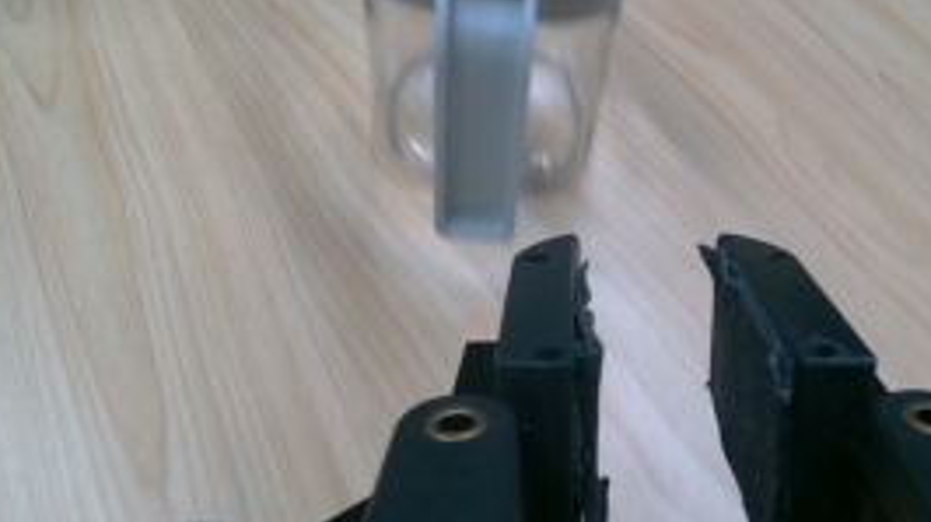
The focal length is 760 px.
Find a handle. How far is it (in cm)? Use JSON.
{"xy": [484, 8], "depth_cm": 16.1}
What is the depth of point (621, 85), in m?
0.29
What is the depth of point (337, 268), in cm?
22.5
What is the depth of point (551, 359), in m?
0.08
